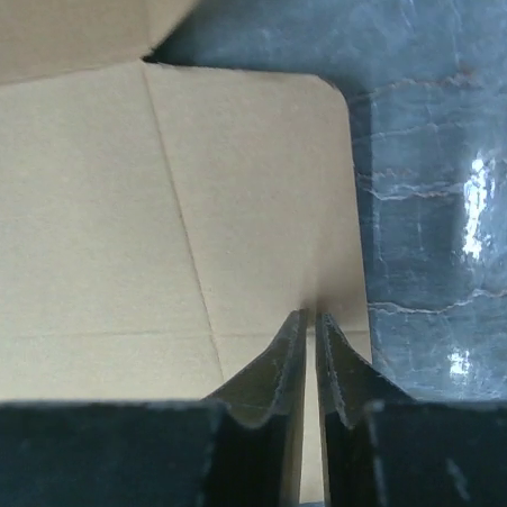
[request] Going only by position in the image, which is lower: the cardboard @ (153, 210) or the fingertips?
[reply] the fingertips
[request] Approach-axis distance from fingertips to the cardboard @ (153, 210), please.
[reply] 3.3 centimeters
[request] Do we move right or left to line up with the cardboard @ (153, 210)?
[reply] left
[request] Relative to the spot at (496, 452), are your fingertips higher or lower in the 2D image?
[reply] higher
